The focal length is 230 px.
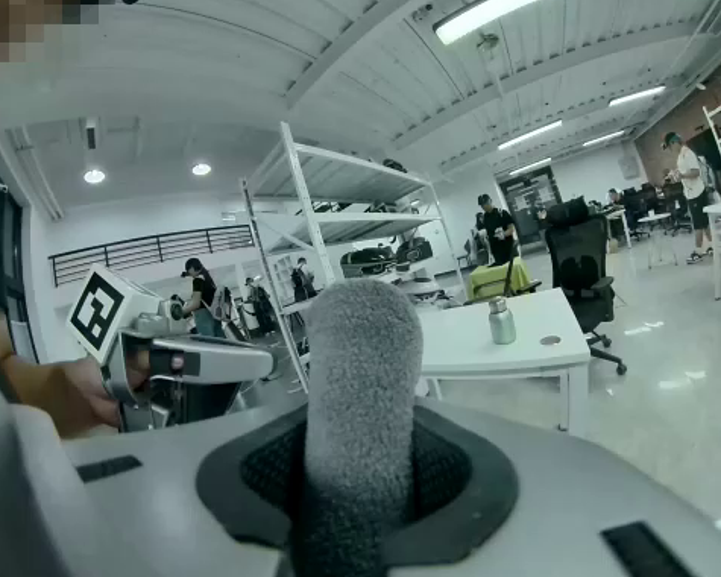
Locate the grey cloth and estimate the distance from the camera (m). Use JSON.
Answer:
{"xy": [360, 345], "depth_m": 0.071}

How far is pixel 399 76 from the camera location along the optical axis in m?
1.867

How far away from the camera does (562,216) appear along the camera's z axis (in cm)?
132.8

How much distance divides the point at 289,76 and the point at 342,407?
2468 millimetres

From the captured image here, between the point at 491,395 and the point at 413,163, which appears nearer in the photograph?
the point at 491,395

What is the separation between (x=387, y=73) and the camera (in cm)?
179.2

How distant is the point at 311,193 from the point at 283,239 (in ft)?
2.294

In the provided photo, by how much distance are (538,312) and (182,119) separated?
9.399 ft

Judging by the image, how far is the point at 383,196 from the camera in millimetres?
2530

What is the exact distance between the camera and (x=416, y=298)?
6.753 feet

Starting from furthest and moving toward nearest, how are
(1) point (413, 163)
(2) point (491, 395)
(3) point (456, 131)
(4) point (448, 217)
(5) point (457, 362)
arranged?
(4) point (448, 217)
(1) point (413, 163)
(3) point (456, 131)
(2) point (491, 395)
(5) point (457, 362)

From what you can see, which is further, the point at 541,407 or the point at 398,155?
the point at 398,155

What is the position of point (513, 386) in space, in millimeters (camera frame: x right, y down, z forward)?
(1105, 717, 1418)

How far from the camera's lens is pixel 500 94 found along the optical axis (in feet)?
6.826

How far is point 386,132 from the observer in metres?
2.937

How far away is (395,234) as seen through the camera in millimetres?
2751

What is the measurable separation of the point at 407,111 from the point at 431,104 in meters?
0.349

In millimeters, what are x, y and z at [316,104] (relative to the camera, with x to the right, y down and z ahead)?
(-465, -1934, 1984)
